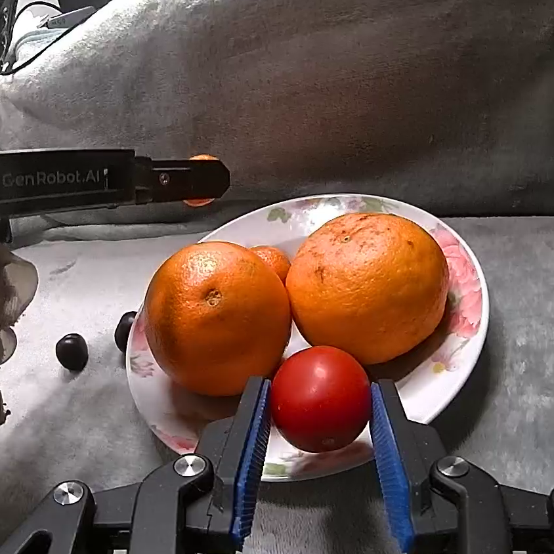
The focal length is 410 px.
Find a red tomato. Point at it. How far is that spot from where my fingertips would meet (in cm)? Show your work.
Where the fingertips would meet: at (318, 398), depth ≈ 12.9 cm
Red tomato: at (320, 398), depth ≈ 10.9 cm
Ahead = object depth - fingertip depth = 10.9 - 12.9 = -2.0 cm
Right of the fingertips ≈ 0.0 cm
Down from the fingertips ≈ -0.6 cm
Straight-line distance = √(ahead² + right² + down²) = √((-2.0)² + 0.0² + (-0.6)²) = 2.1 cm
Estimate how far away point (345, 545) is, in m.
0.127
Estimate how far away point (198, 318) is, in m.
0.138
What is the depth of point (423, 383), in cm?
15.4
